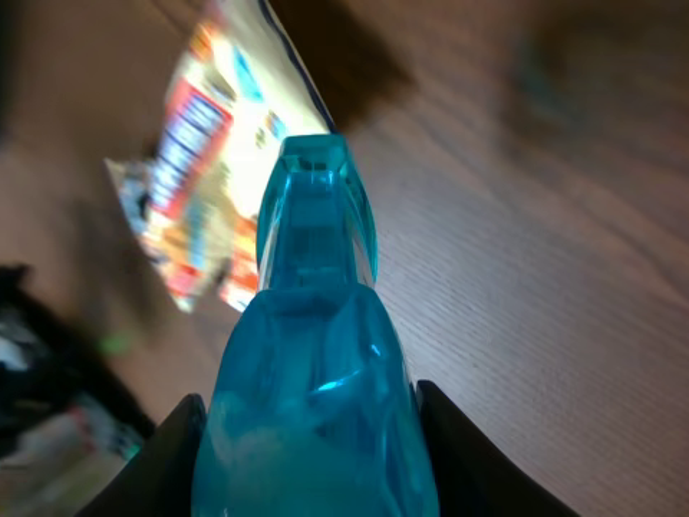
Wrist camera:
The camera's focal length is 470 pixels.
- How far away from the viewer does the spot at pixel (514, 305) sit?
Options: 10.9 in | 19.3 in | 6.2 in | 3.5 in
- 10.9 in
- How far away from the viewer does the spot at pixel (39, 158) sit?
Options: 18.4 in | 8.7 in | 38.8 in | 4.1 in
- 18.4 in
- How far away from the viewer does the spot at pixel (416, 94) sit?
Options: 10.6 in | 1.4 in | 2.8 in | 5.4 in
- 10.6 in
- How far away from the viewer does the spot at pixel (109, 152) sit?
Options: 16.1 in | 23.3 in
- 16.1 in
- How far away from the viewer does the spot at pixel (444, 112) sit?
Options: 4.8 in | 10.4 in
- 10.4 in
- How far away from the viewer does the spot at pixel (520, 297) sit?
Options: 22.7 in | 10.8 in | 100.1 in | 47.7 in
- 10.8 in
